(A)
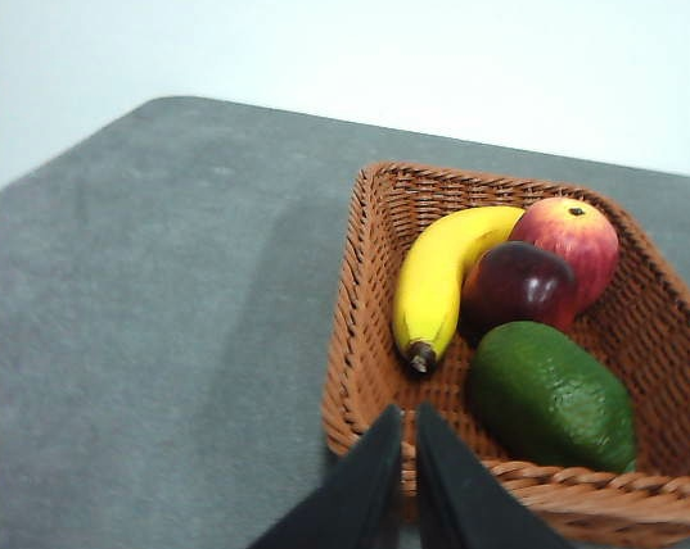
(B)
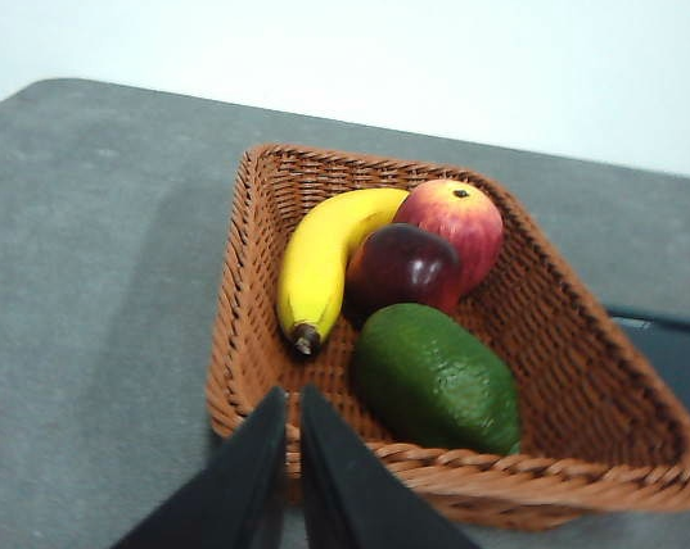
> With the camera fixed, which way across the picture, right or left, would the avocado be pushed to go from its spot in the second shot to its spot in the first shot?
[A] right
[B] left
[A]
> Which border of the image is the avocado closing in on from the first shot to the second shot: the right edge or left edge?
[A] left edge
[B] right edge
[A]
